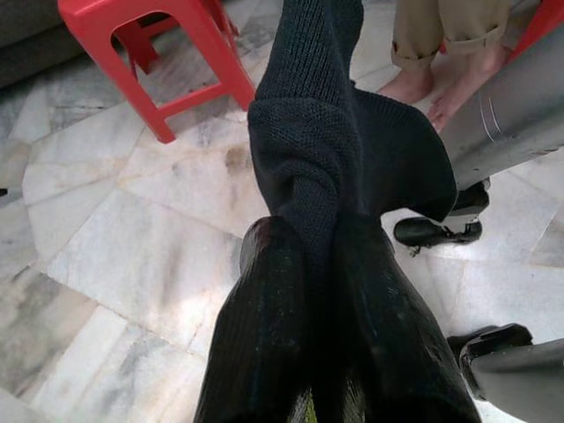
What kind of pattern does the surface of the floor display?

The floor displays irregular grey and brownish veining on a pale, marble-like surface.

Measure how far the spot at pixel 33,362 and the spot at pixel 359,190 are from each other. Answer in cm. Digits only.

115.6

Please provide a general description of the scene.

A dark, ribbed knitted item is held between two black gripper fingers above a pale, marble-like floor. A red stool stands nearby, and a person's bare feet and rolled trouser cuffs are visible near the top. Grey cylindrical metal parts with black fittings appear along the right side.

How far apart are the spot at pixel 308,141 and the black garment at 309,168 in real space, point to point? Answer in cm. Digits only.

0.7

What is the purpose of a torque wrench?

A torque wrench is used to tighten a fastener to a specified torque.

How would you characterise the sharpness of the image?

Somewhat soft and grainy.

